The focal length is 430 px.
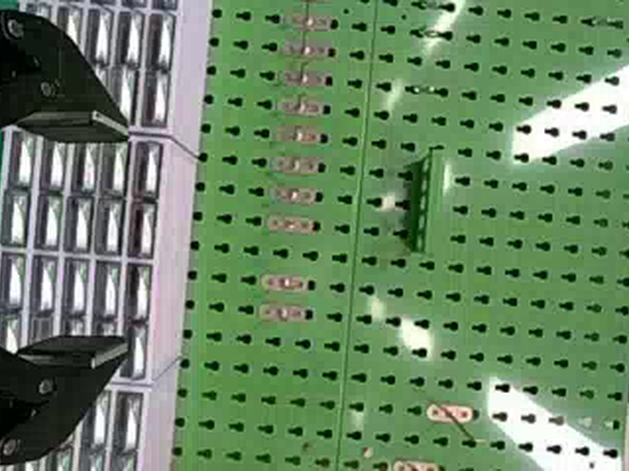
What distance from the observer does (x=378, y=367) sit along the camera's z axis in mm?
721

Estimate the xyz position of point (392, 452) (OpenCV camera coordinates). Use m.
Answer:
(0.132, 0.370, 0.716)

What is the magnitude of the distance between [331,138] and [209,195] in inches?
8.98

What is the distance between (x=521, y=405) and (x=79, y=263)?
2.406ft

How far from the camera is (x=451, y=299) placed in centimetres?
73.7

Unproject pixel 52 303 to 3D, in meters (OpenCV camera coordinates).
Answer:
(-0.346, 0.089, 0.551)

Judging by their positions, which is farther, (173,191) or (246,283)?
(246,283)

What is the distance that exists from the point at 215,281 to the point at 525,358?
0.547 m

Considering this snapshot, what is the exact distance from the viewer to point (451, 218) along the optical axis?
0.728 meters

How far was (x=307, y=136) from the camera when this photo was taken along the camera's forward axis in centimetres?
72.4

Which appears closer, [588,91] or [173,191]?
[173,191]

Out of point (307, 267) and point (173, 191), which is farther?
point (307, 267)

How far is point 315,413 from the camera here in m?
0.717

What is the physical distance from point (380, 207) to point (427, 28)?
32.1 cm

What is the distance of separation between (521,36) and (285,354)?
2.250ft

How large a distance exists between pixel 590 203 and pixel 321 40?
544 mm

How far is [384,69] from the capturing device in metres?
0.731

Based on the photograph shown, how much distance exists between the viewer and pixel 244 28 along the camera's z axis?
72.5 cm

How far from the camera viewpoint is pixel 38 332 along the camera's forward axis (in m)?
0.550

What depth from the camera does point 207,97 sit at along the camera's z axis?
0.729 metres

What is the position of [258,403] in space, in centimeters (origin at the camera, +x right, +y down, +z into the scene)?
(-9.5, 28.5, 71.5)
